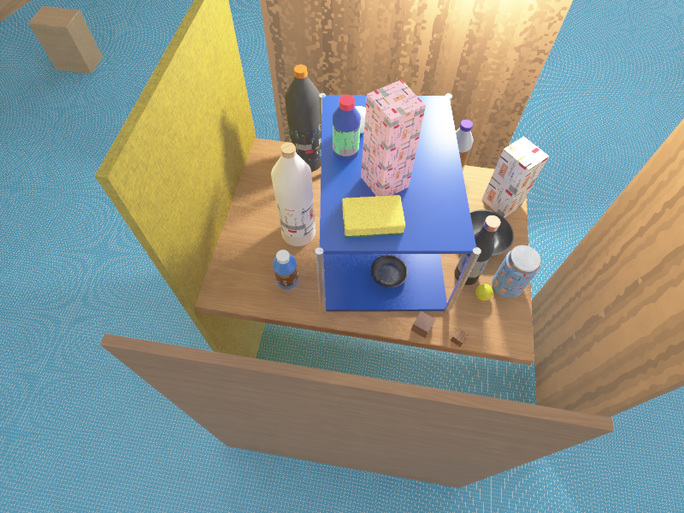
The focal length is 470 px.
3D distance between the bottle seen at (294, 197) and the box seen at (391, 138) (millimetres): 312
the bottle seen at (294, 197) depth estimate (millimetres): 1027
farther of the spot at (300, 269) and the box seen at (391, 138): spot at (300, 269)
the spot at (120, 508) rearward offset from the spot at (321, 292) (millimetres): 562
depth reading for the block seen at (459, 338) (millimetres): 1051
